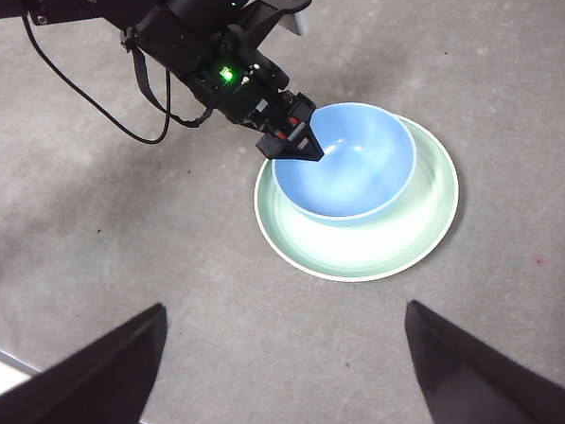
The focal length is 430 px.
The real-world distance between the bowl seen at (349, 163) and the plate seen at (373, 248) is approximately 11 cm.
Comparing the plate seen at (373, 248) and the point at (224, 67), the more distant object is the plate seen at (373, 248).
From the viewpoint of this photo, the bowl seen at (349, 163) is 47 cm away.
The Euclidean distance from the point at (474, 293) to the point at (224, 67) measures 28 cm.
